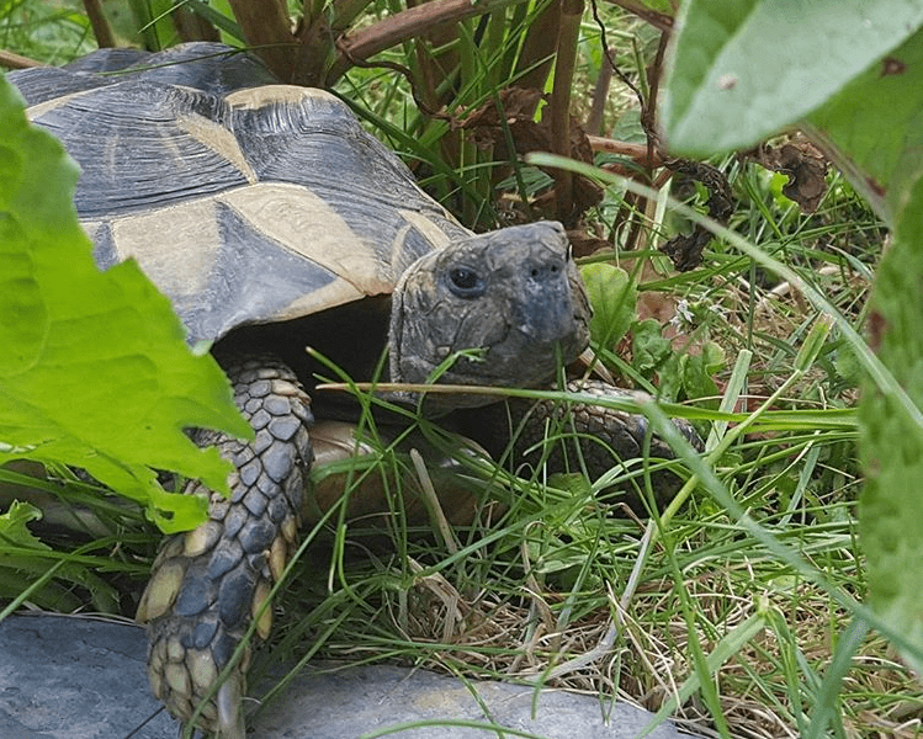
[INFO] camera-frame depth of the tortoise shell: 43.2cm.
